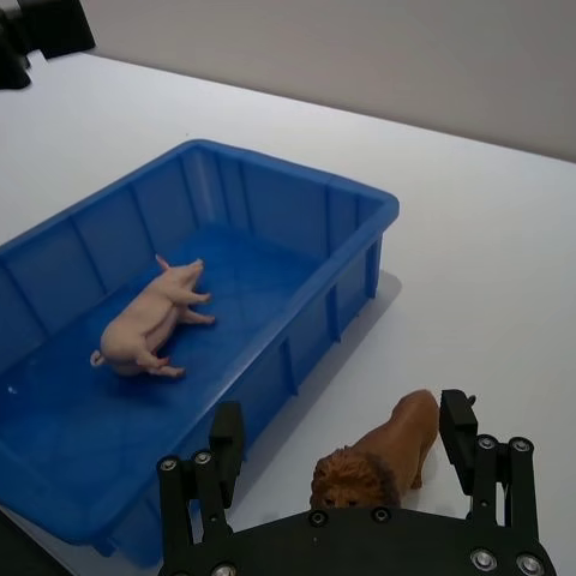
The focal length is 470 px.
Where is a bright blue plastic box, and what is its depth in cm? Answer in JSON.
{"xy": [306, 343], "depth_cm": 26.7}
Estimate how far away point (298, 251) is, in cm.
36.8
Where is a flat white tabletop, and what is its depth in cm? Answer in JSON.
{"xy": [570, 300], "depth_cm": 33.0}
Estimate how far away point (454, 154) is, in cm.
48.9
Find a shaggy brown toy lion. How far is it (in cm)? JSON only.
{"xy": [393, 448], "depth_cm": 19.7}
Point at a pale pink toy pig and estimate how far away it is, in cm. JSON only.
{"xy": [144, 330], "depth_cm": 27.9}
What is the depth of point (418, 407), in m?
0.21
